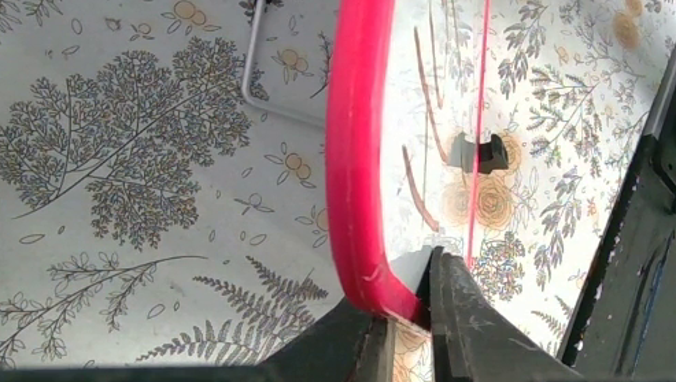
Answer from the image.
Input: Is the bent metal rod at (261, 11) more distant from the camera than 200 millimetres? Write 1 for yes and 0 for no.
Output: 1
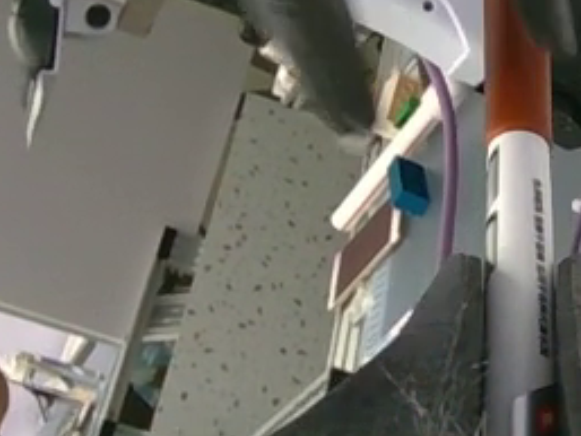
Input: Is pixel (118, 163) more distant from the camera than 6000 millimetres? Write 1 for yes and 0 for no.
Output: 0
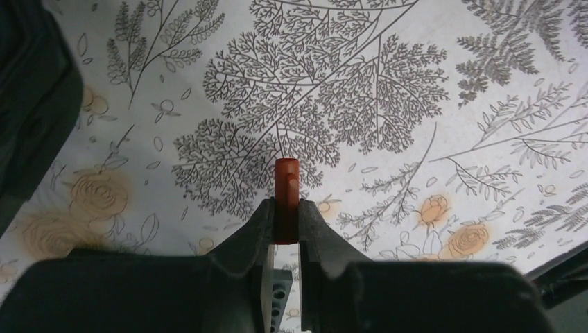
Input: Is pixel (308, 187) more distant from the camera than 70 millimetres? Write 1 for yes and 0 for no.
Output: 1
